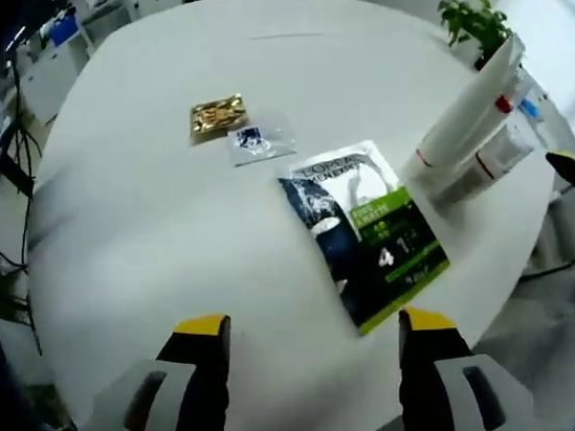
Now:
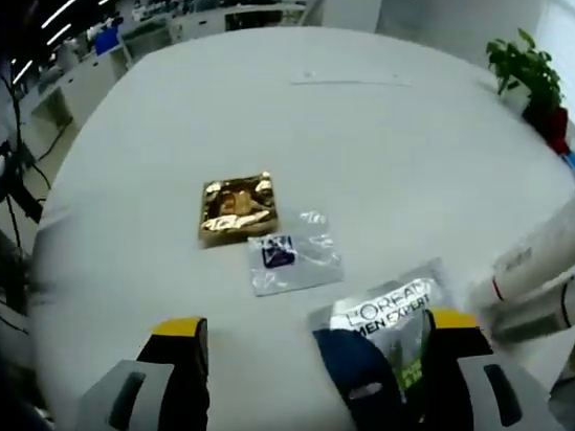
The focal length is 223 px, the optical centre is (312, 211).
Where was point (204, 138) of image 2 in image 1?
[186, 81]
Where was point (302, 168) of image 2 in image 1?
[263, 90]
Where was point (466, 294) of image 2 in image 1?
[400, 168]
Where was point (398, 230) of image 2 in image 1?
[337, 123]
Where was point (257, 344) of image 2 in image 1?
[237, 198]
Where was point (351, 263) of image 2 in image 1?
[302, 141]
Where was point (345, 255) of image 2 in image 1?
[298, 139]
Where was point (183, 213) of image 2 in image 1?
[176, 127]
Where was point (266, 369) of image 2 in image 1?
[245, 216]
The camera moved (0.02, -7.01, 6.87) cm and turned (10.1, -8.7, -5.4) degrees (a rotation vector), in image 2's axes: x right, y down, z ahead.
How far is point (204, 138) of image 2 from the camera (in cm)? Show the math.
Match in image 1: (186, 81)
Lens distortion: too large to triangulate
Depth by eye ≈ 22.7 cm
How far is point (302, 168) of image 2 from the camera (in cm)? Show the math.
Match in image 1: (263, 90)
Lens distortion: too large to triangulate
Depth by eye ≈ 20.9 cm
